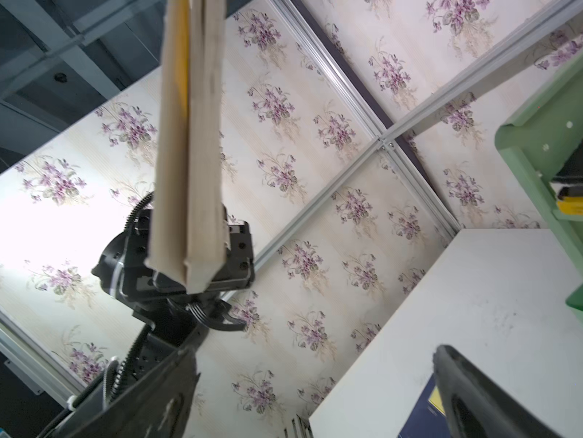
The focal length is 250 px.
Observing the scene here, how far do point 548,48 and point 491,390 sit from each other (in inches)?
23.49

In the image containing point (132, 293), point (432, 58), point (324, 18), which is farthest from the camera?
point (324, 18)

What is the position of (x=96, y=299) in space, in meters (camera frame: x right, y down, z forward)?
(-0.483, 0.187, 0.662)

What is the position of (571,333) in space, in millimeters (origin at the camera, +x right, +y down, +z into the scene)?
(443, 170, 350)

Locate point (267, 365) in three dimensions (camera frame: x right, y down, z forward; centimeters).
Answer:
(-6.5, 39.2, 71.6)

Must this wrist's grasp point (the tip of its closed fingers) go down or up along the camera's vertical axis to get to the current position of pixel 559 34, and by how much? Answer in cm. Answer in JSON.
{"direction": "up", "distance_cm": 33.4}

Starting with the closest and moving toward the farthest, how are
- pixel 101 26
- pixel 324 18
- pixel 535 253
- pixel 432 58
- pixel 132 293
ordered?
1. pixel 132 293
2. pixel 535 253
3. pixel 432 58
4. pixel 324 18
5. pixel 101 26

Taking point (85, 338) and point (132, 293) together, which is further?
point (85, 338)

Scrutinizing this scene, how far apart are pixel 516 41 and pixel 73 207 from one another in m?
0.97

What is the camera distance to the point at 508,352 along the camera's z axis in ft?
1.31

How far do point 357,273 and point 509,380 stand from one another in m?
0.43

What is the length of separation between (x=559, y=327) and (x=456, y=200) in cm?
45.1

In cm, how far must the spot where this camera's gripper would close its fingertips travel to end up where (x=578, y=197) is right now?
24.3

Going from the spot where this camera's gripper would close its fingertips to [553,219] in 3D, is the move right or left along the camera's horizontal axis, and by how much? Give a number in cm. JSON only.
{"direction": "right", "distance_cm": 23.5}

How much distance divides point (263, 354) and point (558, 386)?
0.62 m

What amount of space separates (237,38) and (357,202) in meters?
0.59

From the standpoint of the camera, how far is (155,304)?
0.29 metres

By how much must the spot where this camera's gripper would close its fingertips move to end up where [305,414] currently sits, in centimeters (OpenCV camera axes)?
(3.7, 48.6, 62.7)

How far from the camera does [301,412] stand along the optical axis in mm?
721

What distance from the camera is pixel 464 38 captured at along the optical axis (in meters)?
0.48

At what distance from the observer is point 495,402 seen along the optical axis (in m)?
0.06

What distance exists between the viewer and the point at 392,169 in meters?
0.80

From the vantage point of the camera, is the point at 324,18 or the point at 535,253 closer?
the point at 535,253

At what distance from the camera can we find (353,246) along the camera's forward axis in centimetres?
77.4

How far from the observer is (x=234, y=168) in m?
0.73

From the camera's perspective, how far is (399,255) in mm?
792
